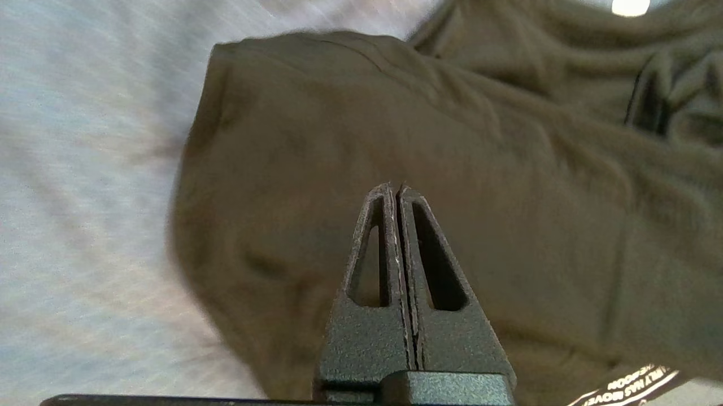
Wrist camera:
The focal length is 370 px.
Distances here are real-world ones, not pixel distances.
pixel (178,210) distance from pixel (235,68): 64 mm
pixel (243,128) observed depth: 159 mm
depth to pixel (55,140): 135 mm
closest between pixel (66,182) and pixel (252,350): pixel (66,182)
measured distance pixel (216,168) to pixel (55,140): 57 mm
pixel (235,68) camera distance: 155 mm
